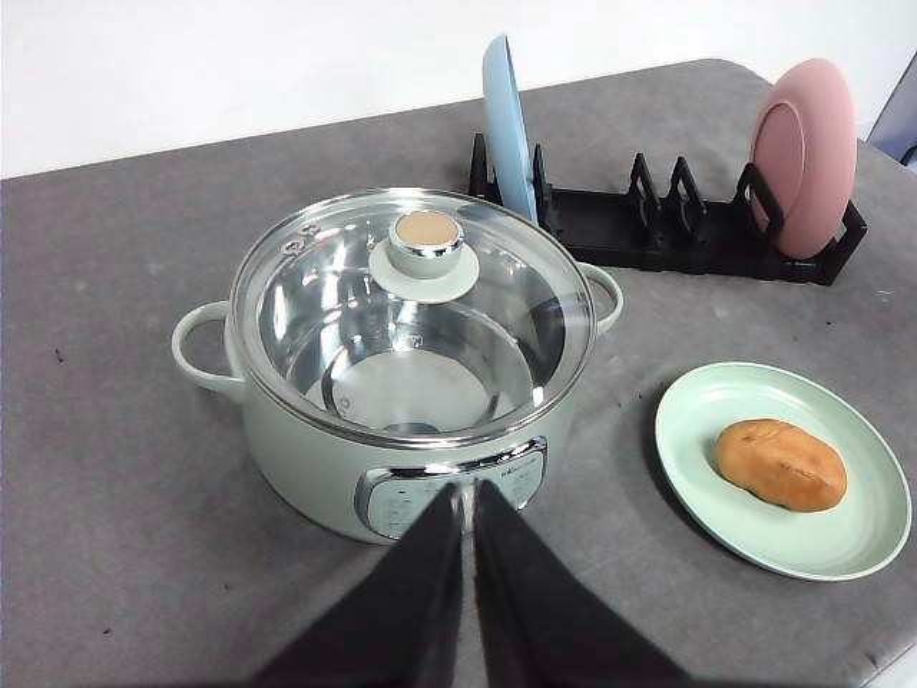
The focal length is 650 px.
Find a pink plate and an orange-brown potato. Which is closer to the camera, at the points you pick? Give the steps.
Pink plate: at (805, 159), depth ≈ 61.4 cm
Orange-brown potato: at (781, 462), depth ≈ 49.3 cm
Depths: 49.3 < 61.4
Closer: orange-brown potato
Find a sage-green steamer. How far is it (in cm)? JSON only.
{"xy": [303, 446], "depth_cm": 38.3}
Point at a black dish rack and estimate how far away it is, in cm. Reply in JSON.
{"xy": [645, 231], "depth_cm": 71.2}
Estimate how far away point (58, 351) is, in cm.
55.2
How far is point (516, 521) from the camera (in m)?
0.107
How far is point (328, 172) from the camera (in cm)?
77.2
